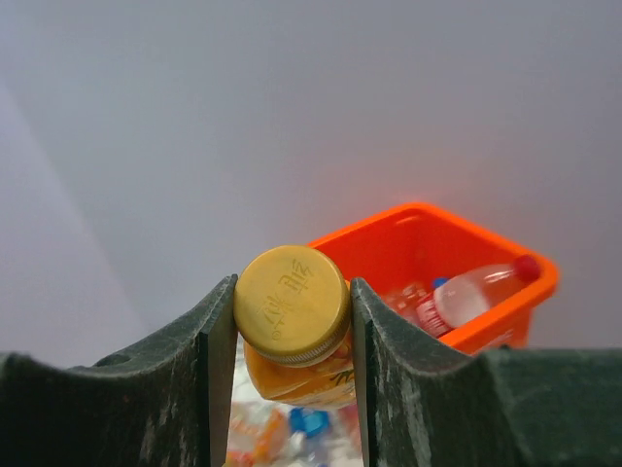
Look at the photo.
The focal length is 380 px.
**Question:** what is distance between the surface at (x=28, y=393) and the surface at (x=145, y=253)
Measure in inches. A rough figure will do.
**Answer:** 39 in

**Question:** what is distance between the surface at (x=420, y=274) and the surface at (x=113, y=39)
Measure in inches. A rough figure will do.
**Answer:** 28 in

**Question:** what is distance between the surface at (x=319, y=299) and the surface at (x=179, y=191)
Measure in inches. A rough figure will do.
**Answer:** 30 in

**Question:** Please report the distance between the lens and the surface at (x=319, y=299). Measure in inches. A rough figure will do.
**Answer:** 5 in

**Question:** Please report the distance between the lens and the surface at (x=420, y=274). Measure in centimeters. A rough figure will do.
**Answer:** 73 cm

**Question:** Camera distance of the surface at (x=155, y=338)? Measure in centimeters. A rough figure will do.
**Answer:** 9 cm

